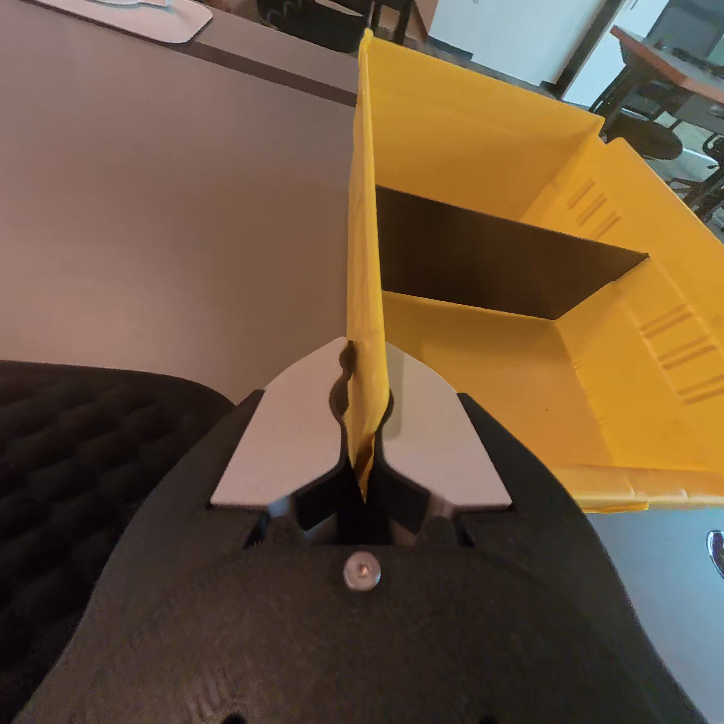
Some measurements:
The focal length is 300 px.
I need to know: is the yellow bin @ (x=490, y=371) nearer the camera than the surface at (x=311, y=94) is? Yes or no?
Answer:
yes
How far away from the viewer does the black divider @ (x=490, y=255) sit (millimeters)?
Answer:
approx. 204 millimeters
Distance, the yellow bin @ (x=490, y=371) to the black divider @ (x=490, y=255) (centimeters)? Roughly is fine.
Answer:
approx. 8 centimeters
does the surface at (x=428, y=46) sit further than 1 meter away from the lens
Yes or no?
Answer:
yes
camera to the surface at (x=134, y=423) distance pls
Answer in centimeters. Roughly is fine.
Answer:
approx. 13 centimeters
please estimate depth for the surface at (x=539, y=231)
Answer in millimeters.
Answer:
approx. 188 millimeters
